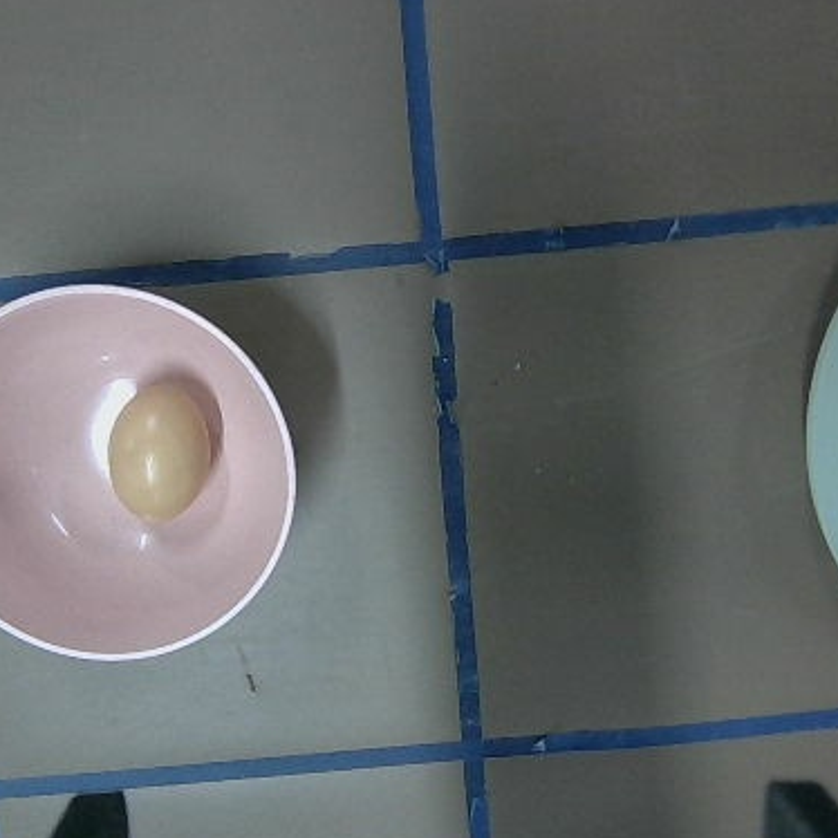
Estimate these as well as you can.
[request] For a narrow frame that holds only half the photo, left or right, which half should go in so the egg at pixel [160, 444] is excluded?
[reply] Right.
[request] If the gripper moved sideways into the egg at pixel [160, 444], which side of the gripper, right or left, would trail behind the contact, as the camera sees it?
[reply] Right.
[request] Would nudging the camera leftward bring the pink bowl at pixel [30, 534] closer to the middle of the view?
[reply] Yes.
